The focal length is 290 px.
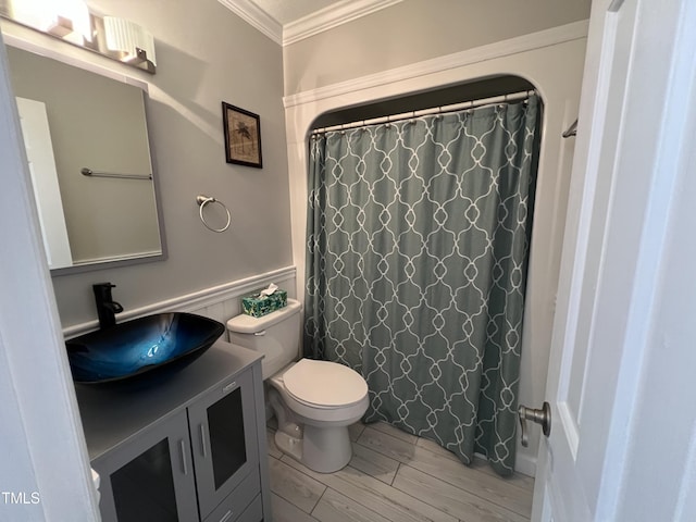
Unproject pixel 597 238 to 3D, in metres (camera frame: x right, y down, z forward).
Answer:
(0.41, -0.04, 0.48)

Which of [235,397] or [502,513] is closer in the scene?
[235,397]

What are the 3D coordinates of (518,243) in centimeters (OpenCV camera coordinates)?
(80, -8, 137)

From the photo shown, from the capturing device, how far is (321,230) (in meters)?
1.92

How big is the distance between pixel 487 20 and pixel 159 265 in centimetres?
184

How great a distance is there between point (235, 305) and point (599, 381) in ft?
5.09

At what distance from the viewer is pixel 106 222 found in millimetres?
1108

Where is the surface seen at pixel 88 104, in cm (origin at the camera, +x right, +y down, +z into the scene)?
(-94, -56, 105)

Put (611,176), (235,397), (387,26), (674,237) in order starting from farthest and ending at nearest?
(387,26) > (235,397) > (611,176) > (674,237)

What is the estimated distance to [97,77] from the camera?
1.06 m

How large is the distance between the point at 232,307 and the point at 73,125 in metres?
0.99

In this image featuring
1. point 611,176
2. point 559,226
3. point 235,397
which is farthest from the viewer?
point 559,226

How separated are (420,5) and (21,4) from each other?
5.04 ft

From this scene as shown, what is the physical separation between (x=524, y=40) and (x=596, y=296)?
132cm

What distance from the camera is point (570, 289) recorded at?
1.94 ft

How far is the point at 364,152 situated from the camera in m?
1.69

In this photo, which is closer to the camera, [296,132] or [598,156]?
[598,156]

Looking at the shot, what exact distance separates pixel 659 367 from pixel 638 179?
0.21 metres

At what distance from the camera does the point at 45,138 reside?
3.14 feet

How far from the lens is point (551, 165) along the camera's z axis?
1271 millimetres

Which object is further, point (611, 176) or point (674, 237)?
point (611, 176)

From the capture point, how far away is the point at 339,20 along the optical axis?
1.60m

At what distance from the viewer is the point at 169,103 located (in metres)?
1.27
